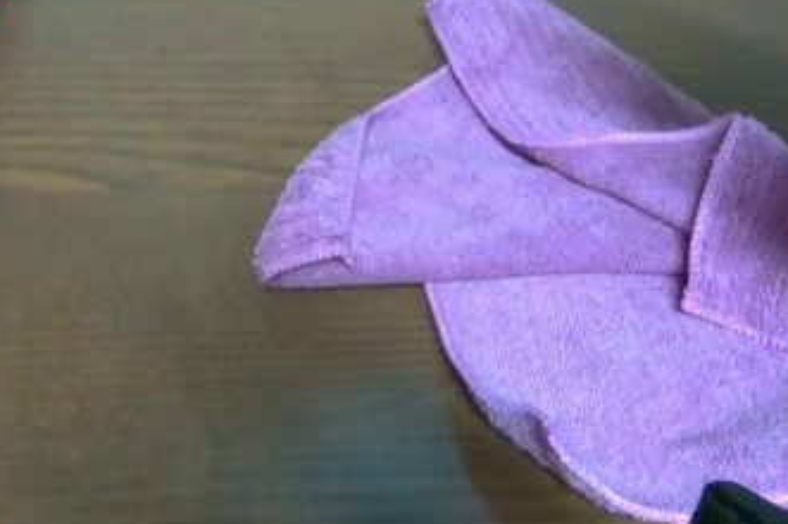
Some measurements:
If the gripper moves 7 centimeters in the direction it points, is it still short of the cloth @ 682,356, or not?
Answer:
yes
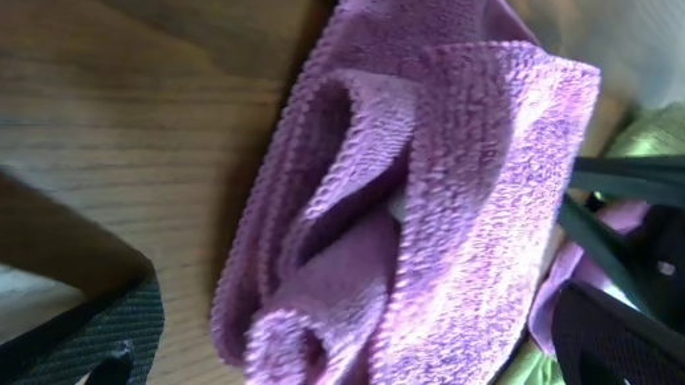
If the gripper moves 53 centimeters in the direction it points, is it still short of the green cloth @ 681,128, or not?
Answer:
no
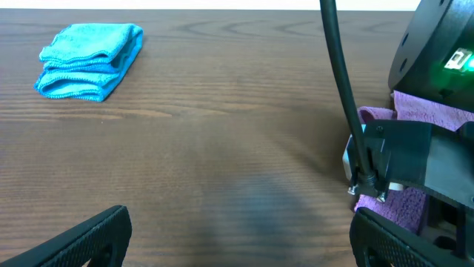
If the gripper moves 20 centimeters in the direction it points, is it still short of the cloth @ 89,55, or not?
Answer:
yes
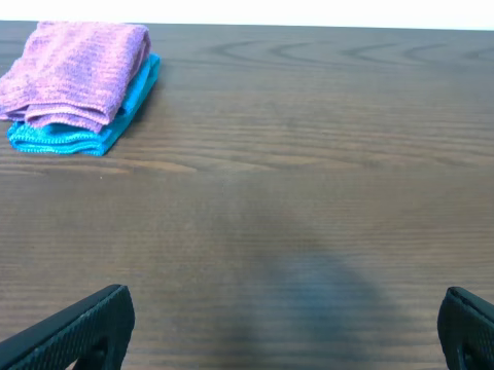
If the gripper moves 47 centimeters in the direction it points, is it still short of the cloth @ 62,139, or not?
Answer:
no
